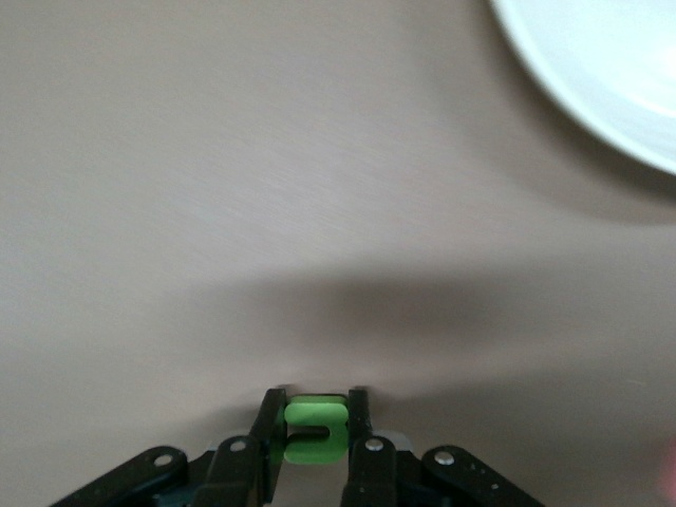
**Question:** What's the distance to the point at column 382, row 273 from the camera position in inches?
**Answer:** 6.4 inches.

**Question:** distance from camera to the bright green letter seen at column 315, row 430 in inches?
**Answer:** 6.0 inches.

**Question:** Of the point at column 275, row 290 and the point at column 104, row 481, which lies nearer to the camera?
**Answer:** The point at column 104, row 481.

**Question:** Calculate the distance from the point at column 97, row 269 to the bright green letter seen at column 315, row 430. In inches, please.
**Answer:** 4.3 inches.

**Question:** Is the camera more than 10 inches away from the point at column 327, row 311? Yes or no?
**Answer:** No.

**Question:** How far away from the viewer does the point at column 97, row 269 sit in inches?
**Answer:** 6.6 inches.

